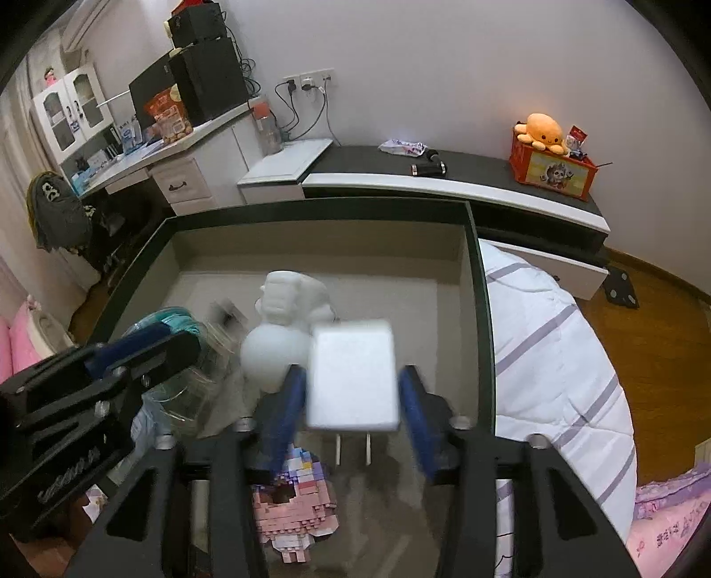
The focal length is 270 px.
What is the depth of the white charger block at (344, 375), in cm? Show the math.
Actual size ≈ 3.6 cm
Edge pixels: (309, 375), (396, 375)
Apparent size = 396 - 309 = 87 px
Depth = focal length × actual size / apparent size = 270 × 3.6 / 87 = 11.2 cm
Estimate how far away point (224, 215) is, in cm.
21.4
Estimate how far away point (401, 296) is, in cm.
19.4
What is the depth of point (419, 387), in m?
0.10
